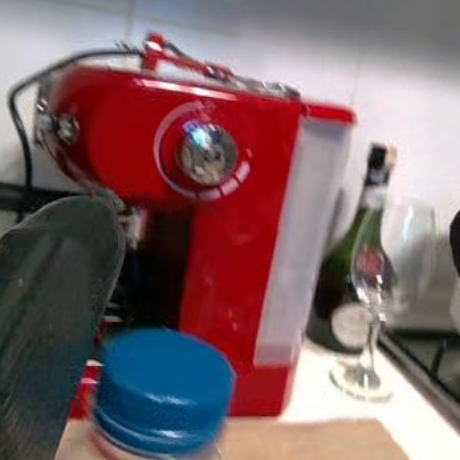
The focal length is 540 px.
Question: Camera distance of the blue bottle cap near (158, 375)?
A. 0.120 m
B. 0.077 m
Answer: A.

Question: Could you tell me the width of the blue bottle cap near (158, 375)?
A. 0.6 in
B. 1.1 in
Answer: B.

